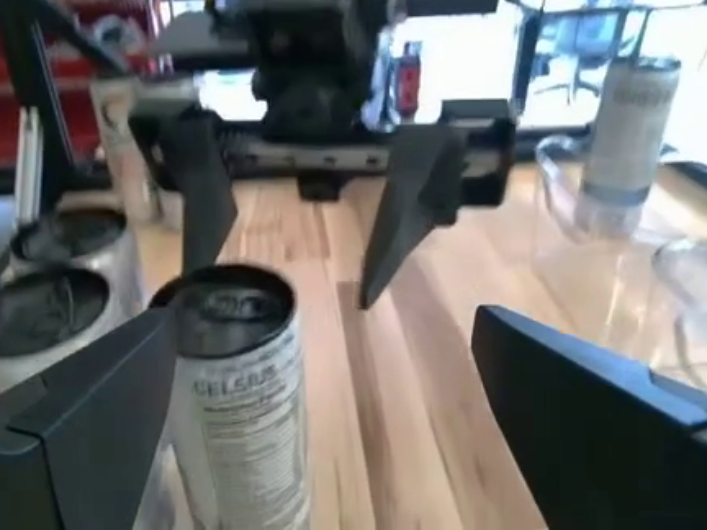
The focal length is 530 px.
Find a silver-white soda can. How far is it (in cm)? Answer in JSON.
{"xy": [640, 85], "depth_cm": 42.9}
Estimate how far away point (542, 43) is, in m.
2.963
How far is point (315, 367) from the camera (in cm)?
37.8
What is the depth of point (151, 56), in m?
1.118
